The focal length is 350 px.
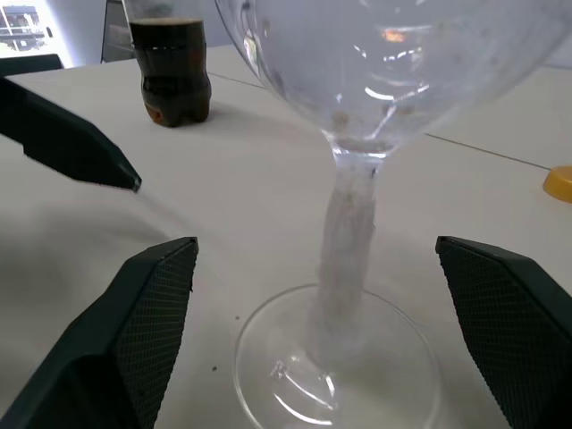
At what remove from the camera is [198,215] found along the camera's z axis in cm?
20.2

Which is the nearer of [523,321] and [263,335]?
[523,321]

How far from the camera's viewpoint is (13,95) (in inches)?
5.66

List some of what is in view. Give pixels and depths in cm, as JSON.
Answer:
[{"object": "drink", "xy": [175, 70], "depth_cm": 30.2}]

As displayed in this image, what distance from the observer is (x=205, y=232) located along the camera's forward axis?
188 millimetres

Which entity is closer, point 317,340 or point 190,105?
point 317,340

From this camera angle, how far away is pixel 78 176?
15.4 centimetres

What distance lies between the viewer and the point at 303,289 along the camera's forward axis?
146 millimetres

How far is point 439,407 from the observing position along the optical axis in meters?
0.110

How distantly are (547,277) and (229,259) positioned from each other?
0.407ft

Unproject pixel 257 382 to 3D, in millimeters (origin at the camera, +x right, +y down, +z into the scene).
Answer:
(-8, 57, 119)

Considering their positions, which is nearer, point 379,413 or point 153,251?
point 153,251

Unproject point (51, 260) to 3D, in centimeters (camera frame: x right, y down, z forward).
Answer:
(-11.3, 2.3, 17.2)

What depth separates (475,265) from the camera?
8.2 centimetres

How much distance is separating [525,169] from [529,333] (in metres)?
0.227

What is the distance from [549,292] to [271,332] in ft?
0.305

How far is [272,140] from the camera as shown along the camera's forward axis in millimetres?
296

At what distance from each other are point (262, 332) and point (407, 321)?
55mm
